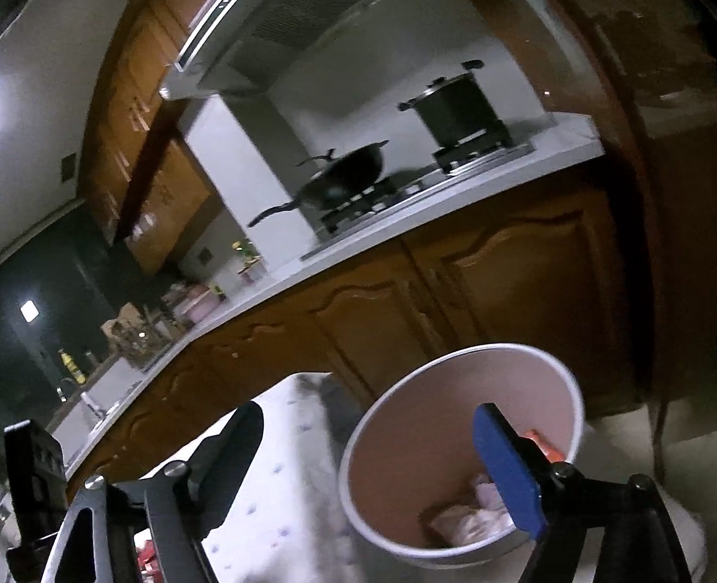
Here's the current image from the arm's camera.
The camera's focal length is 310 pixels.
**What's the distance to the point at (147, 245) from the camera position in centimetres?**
174.8

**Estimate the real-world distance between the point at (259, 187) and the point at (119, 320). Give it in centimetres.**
128.8

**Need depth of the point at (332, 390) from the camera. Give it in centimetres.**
59.5

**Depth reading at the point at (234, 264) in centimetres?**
173.6

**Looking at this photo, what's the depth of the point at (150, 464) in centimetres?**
111.6

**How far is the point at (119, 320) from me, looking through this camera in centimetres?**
153.4

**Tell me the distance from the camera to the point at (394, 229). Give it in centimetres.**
66.0

